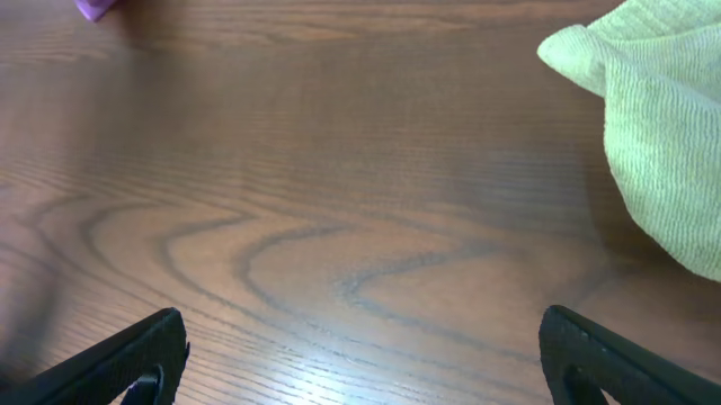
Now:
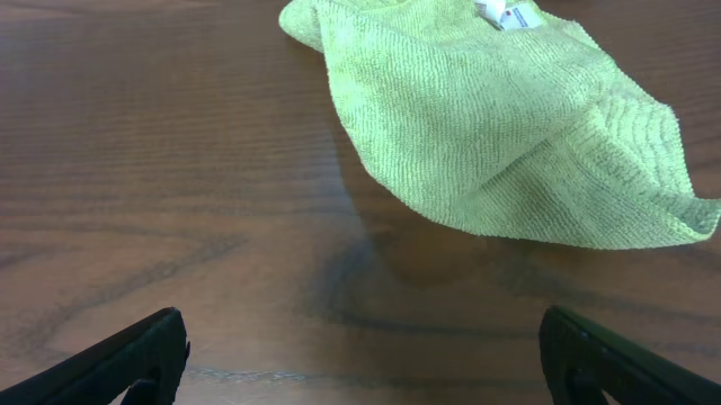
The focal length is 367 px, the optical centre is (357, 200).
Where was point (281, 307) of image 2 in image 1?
[527, 307]
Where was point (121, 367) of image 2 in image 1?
on the gripper
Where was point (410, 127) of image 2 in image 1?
[693, 193]
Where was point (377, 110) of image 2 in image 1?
[657, 170]
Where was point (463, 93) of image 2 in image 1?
out of view
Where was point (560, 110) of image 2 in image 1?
out of view
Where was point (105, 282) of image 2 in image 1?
[390, 259]
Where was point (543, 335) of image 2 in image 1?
on the gripper
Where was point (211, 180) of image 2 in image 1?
[470, 192]
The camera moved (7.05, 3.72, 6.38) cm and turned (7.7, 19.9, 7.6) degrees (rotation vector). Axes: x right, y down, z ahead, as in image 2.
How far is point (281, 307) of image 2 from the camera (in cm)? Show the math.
In image 1: (527, 307)
Lens distortion: small
Without the rotation = (527, 307) rotated by (-7.7, -19.9, -7.6) degrees = (408, 335)
Shift in x = 408 - 281 = 127 px
Pixels from centre = 408 - 357 = 51 px
Depth = (focal length * move right - pixels from centre * move ahead) / shift = (367 * 7.05 - 51 * 6.38) / 127 = (2587.35 - 325.38) / 127 = 2261.97 / 127 = 17.8 cm
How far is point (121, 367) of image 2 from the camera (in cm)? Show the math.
In image 1: it moves with the camera, so can't triangulate
Depth ≈ 7.1 cm
